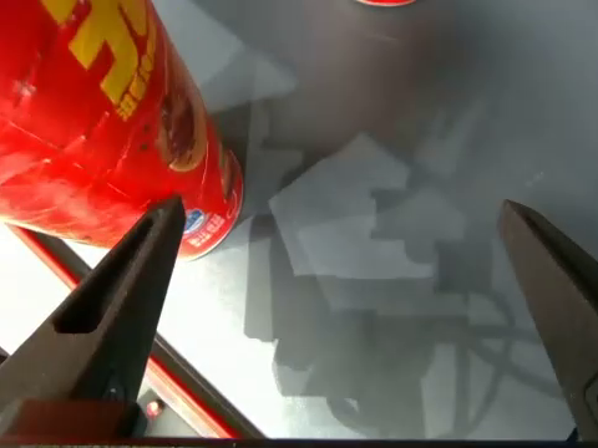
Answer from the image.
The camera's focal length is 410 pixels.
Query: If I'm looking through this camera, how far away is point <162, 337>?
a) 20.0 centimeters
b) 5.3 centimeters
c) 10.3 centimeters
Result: a)
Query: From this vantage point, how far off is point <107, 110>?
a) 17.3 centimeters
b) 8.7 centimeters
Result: b)
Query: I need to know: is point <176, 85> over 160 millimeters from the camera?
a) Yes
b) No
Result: b)
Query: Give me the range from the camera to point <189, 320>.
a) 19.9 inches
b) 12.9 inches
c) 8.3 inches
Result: c)
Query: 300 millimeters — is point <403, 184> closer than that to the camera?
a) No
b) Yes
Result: b)
